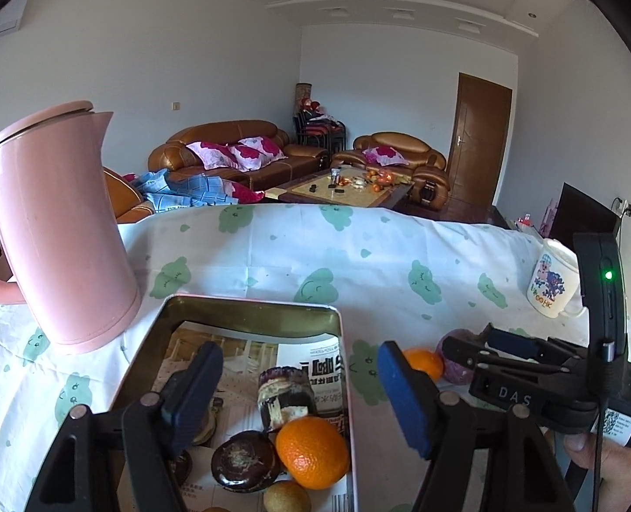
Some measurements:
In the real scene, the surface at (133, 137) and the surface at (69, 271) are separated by 248 cm, point to point.
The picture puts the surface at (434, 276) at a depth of 35 cm.
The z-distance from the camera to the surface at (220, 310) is 22 cm.
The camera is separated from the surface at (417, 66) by 311 cm.
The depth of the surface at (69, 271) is 16 cm.
